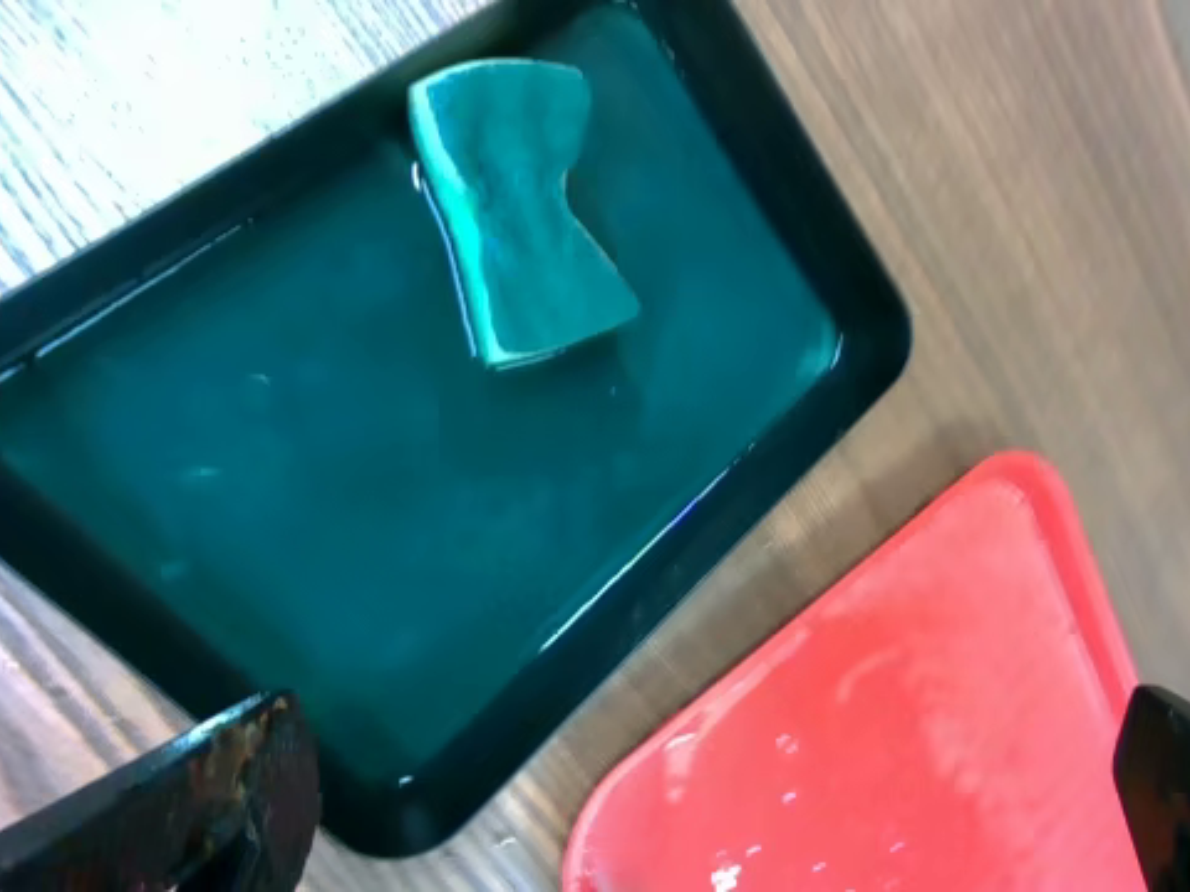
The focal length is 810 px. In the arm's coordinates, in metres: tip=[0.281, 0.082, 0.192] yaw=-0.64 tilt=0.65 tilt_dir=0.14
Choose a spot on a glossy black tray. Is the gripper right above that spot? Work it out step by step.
Glossy black tray: at (207, 454)
Spot straight below the gripper: (429, 536)
Offset right in the image ≈ -0.065 m
Offset up in the image ≈ 0.028 m
Image right, in the arm's axes = (cos(yaw), sin(yaw)) = (cos(-0.64), sin(-0.64)) = (0.802, -0.597)
Image up, in the arm's axes = (-sin(yaw), cos(yaw)) = (0.597, 0.802)
Move = offset right * image right + offset up * image up = -0.065 * (0.802, -0.597) + 0.028 * (0.597, 0.802) = (-0.035, 0.061) m
Target = tip + move = (0.281, 0.082) + (-0.035, 0.061) = (0.246, 0.143) m
Distance to move = sqrt((-0.035)^2 + 0.061^2) = 0.070 m
Lined up (within 0.02 m)? 0.070 >= 0.02, so no
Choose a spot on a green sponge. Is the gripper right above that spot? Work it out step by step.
Green sponge: at (499, 112)
Spot straight below the gripper: (429, 536)
Offset right in the image ≈ 0.013 m
Offset up in the image ≈ 0.132 m
Image right, in the arm's axes = (cos(yaw), sin(yaw)) = (cos(-0.64), sin(-0.64)) = (0.802, -0.597)
Image up, in the arm's axes = (-sin(yaw), cos(yaw)) = (0.597, 0.802)
Move = offset right * image right + offset up * image up = 0.013 * (0.802, -0.597) + 0.132 * (0.597, 0.802) = (0.089, 0.098) m
Target = tip + move = (0.281, 0.082) + (0.089, 0.098) = (0.370, 0.180) m
Distance to move = sqrt(0.089^2 + 0.098^2) = 0.132 m
Lined up (within 0.02 m)? 0.132 >= 0.02, so no
